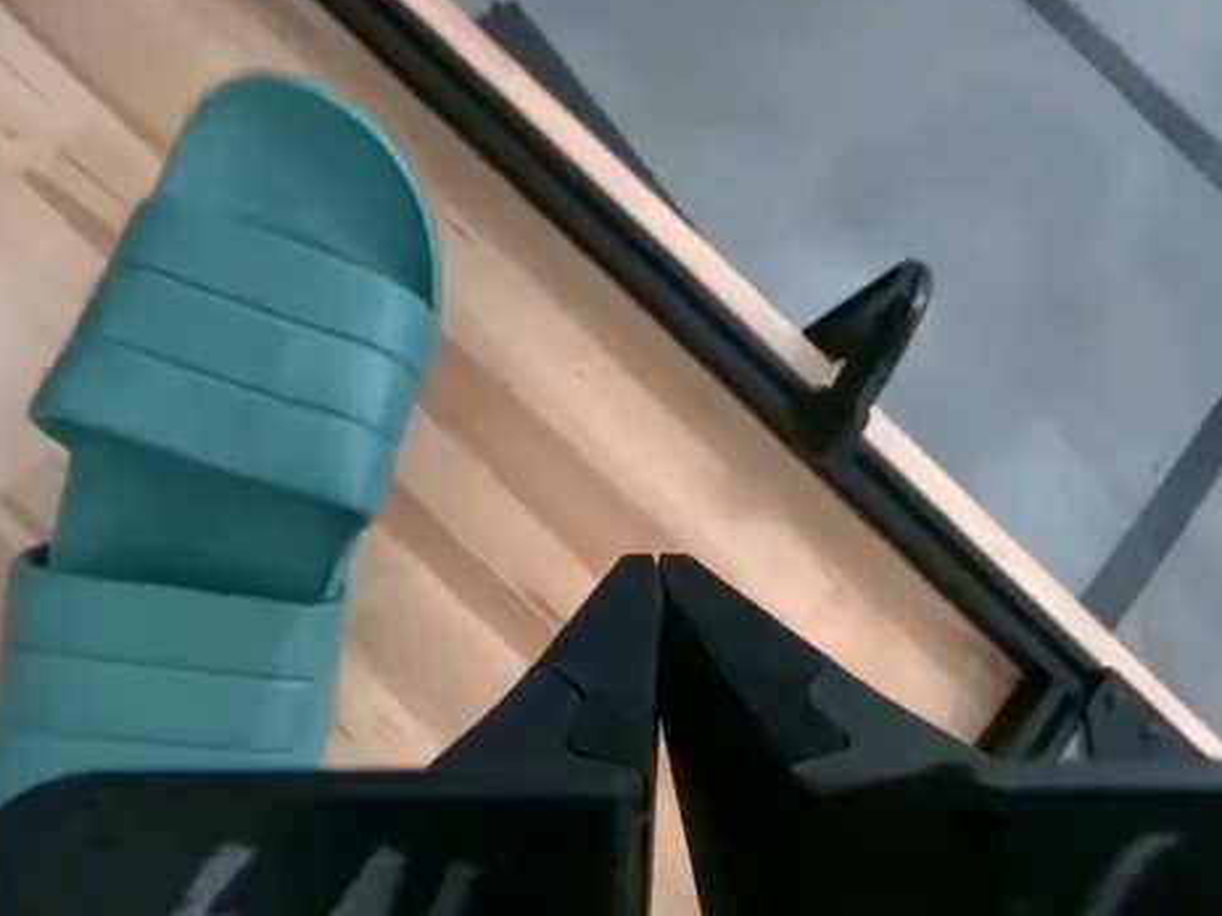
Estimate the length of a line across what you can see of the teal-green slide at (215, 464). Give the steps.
Real size ≈ 9.9 cm
Edge pixels: (36, 415), (377, 510)
Size in the image = sqrt((377 - 36)^2 + (510 - 415)^2) = 354 px
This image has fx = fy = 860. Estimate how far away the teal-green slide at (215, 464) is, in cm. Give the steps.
Depth = focal length * real size / size in the image = 860 * 9.9 / 354 = 24.1 cm
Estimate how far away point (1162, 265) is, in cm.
134.5
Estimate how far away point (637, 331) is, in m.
0.376
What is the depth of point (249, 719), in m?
0.273
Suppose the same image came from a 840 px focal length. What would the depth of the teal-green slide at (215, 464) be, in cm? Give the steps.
Depth = focal length * real size / size in the image = 840 * 9.9 / 354 = 23.5 cm
